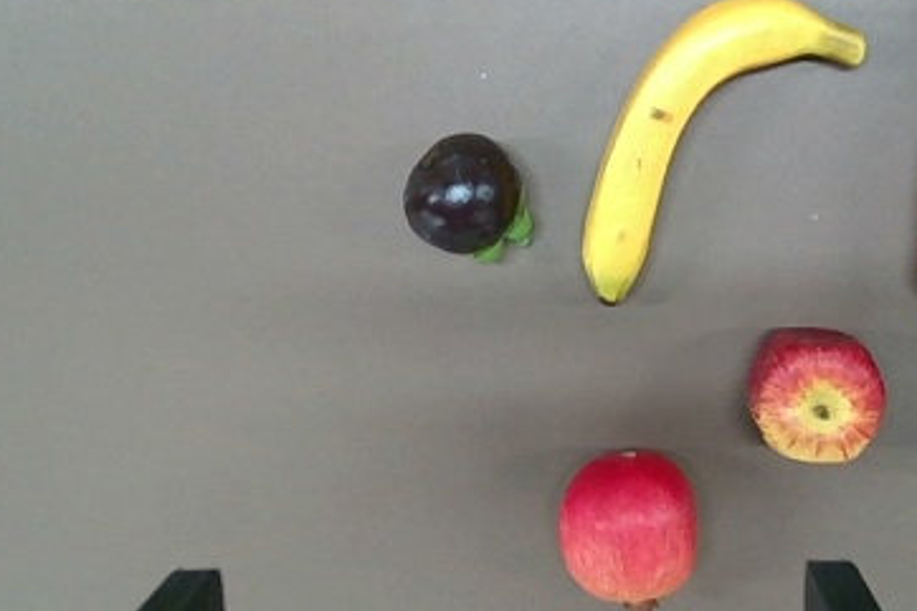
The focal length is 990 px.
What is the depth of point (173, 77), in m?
0.548
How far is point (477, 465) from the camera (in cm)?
56.8
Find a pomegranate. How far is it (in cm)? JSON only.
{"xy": [629, 520], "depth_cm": 49.7}
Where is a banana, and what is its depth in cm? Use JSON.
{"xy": [740, 34], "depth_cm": 48.5}
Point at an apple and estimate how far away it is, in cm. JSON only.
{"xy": [814, 376], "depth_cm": 47.8}
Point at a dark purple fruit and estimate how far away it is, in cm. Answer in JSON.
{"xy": [464, 191], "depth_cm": 49.0}
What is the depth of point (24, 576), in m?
0.605
